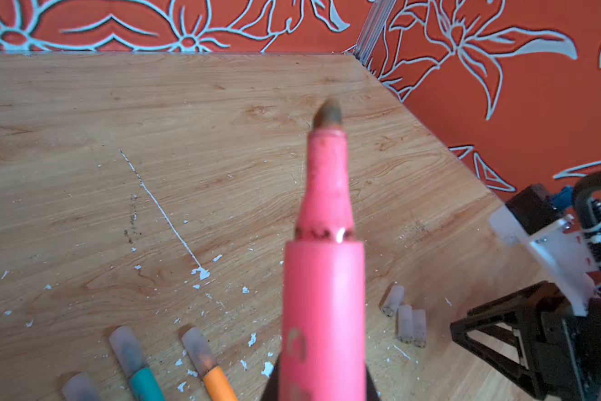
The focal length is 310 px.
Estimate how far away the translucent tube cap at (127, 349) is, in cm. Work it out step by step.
True span ~ 3.5 cm
Edges: (117, 329), (138, 371)
Span in the image = sqrt((138 - 117)**2 + (371 - 329)**2) = 47 px
Depth = focal length * true span / span in the image = 310 * 3.5 / 47 = 23.1 cm
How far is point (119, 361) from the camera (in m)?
0.24
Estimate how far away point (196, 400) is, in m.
0.24
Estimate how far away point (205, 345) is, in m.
0.26
